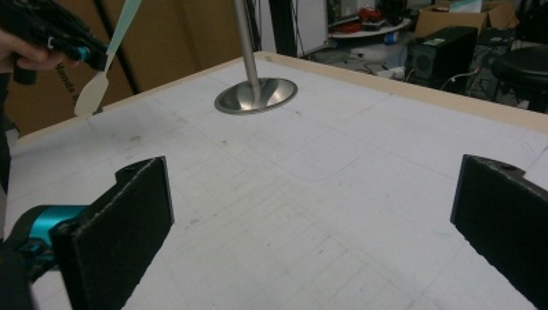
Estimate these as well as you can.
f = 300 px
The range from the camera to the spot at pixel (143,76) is 176 cm.
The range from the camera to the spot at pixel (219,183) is 33 cm.
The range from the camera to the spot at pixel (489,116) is 37 cm.
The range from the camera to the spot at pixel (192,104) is 55 cm.
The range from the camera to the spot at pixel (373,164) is 32 cm.
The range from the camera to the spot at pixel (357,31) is 270 cm.
